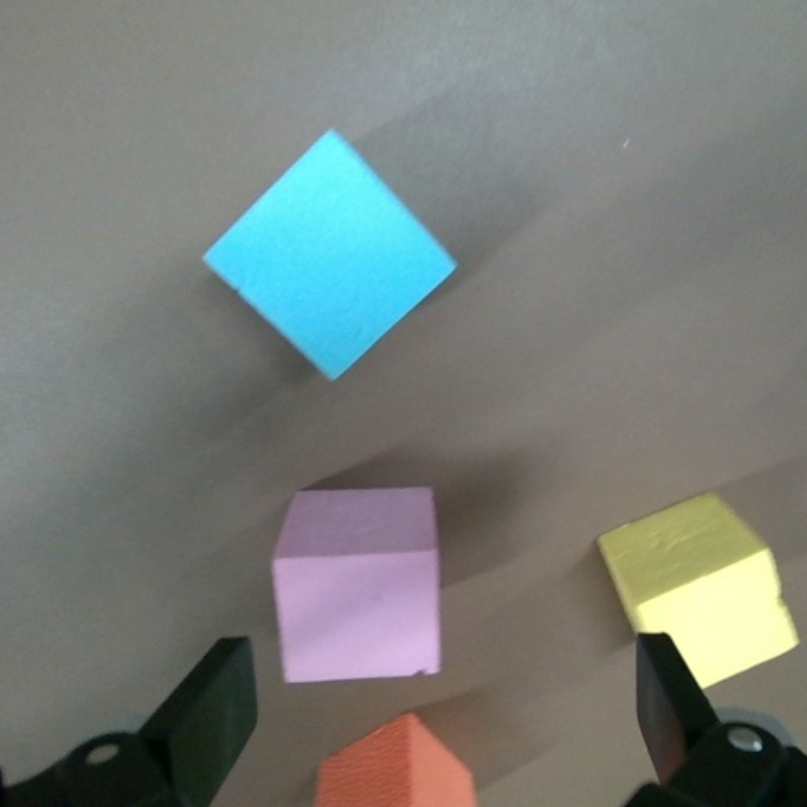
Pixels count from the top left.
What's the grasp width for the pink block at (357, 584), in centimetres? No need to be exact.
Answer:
6
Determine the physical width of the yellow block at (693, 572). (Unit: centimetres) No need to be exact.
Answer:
7
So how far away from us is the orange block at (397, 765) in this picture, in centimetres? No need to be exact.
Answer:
32
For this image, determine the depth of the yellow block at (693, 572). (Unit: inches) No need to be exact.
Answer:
11
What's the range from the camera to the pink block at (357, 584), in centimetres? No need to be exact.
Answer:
26
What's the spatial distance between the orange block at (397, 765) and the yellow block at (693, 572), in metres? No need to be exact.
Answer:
0.18
